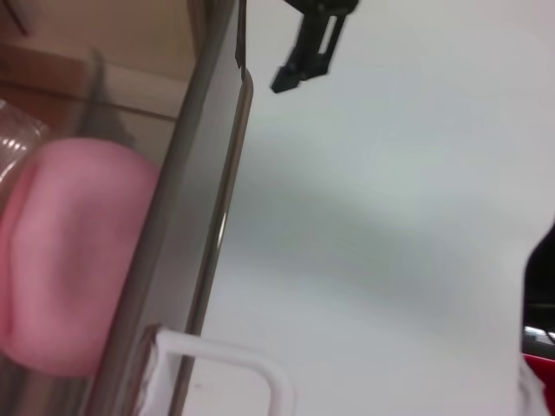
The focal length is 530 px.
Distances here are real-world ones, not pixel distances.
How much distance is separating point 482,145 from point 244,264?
0.676 ft

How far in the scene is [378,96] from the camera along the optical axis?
415 mm

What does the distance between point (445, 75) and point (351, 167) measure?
0.108m

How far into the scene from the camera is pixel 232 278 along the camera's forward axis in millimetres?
383

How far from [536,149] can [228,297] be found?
10.40 inches

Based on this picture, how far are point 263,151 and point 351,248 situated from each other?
0.099 meters

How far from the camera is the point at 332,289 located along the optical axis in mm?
388

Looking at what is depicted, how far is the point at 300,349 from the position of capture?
379 mm

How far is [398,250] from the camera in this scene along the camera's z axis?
396mm

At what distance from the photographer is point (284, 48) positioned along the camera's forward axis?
0.414 metres

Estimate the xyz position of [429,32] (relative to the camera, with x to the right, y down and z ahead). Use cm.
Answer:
(12.2, -14.5, 42.7)

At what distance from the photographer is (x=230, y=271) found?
0.384 meters

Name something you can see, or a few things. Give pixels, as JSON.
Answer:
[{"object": "drawer wall", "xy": [187, 251]}, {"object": "white handle", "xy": [225, 368]}, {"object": "peach", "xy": [74, 260]}]

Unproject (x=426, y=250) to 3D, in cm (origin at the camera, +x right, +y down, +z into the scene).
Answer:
(11.2, 2.7, 39.8)

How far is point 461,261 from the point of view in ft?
1.310
